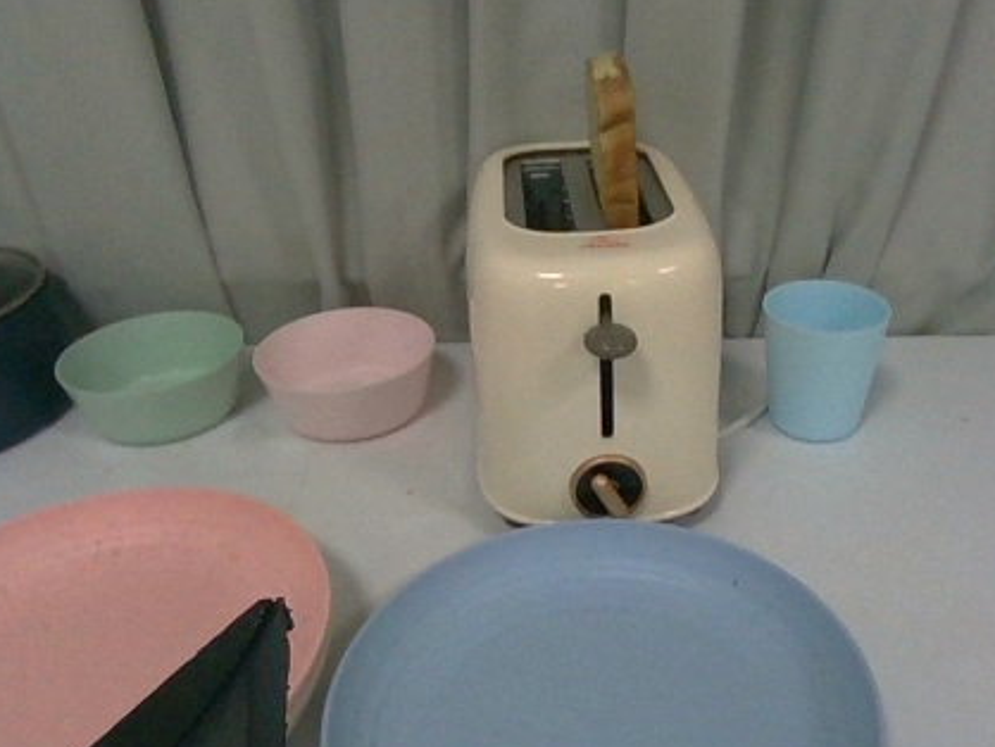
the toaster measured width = 0.125 metres
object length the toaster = 0.188 metres
